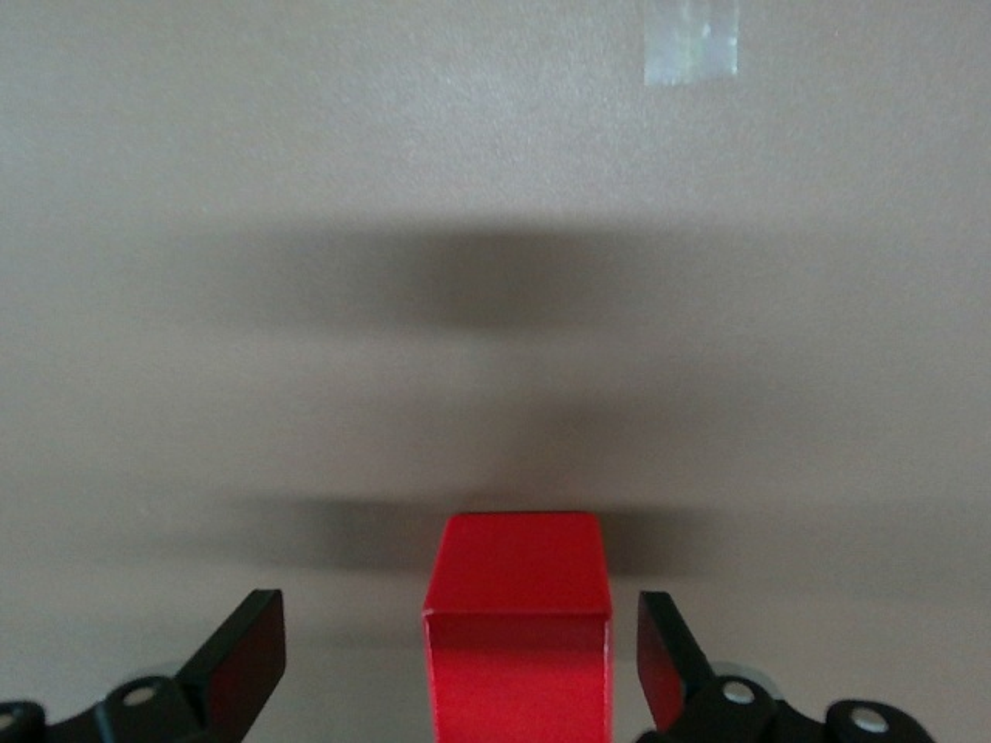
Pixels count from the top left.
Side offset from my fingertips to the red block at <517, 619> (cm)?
1.5 right
